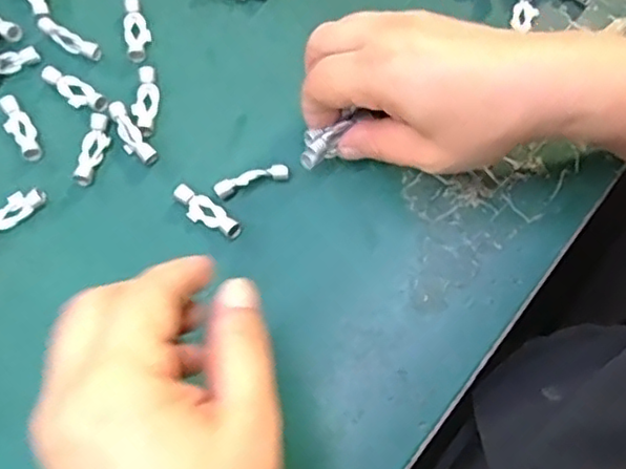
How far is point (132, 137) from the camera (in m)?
0.334
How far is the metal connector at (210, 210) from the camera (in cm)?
32.4
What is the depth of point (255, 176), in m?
0.323
